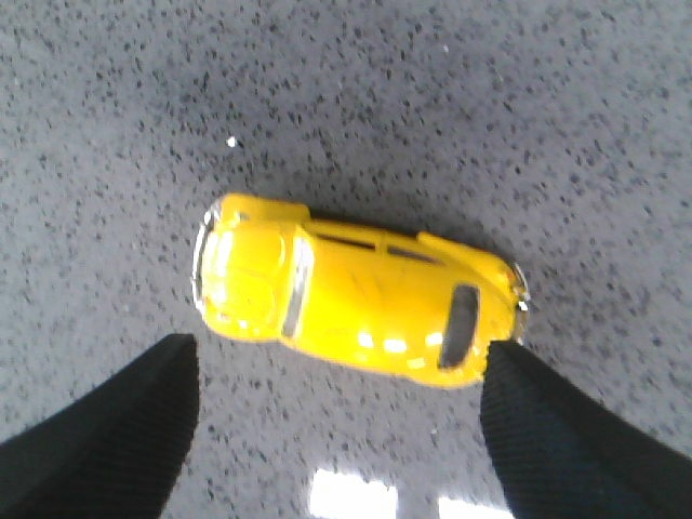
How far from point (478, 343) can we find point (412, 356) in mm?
22

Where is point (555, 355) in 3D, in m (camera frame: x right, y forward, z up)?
(0.075, 0.188, -0.038)

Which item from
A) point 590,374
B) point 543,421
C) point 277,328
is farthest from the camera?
point 590,374

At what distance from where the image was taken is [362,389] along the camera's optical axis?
0.20 m

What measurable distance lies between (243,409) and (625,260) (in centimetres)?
14.6

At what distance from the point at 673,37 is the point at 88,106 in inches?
8.05

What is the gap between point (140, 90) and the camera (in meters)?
0.20

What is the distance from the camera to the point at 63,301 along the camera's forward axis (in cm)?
20.5

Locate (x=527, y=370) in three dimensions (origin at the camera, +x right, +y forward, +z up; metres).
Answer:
(0.034, 0.098, -0.023)

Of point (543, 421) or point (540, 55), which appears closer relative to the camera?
point (543, 421)

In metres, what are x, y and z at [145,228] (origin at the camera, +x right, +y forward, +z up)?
(-0.074, 0.200, 0.007)

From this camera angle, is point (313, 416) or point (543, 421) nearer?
point (543, 421)

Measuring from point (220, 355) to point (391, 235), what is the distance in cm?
8.2

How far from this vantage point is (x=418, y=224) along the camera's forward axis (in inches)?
7.47

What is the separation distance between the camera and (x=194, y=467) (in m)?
0.20

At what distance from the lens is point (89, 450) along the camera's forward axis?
0.07 m

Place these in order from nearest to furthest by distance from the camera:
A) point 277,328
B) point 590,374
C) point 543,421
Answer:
point 543,421 < point 277,328 < point 590,374

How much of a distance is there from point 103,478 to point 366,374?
0.13 m

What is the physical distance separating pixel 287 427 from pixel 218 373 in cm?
3.3

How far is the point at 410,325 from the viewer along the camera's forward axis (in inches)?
6.06

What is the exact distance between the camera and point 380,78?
18.7cm

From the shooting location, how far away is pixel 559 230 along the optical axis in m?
0.18
